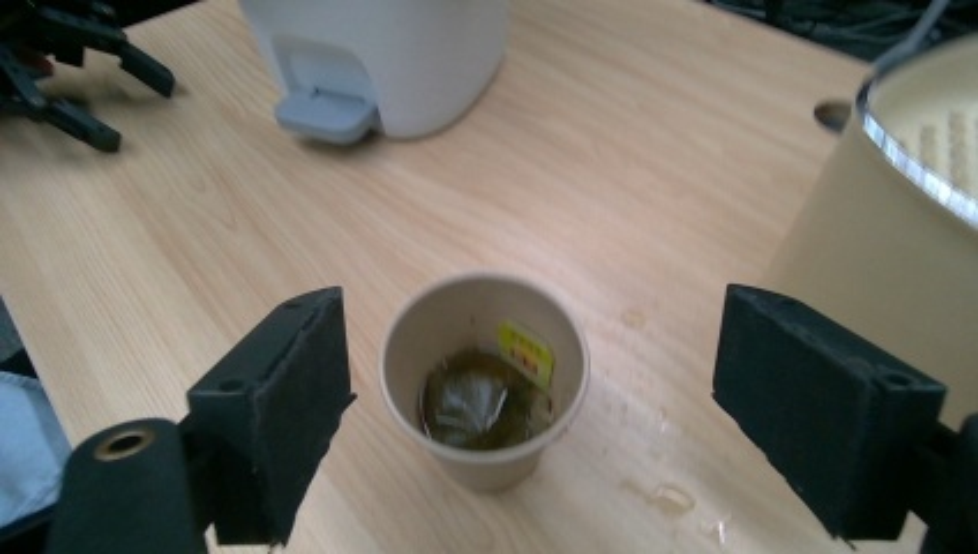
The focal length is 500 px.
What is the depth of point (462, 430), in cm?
20.6
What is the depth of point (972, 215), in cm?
14.6
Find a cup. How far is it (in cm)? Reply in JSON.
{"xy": [485, 462], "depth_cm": 15.3}
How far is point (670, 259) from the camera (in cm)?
30.2
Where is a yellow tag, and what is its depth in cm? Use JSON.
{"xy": [524, 349], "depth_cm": 21.5}
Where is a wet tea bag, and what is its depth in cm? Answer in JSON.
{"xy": [467, 400], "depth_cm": 21.2}
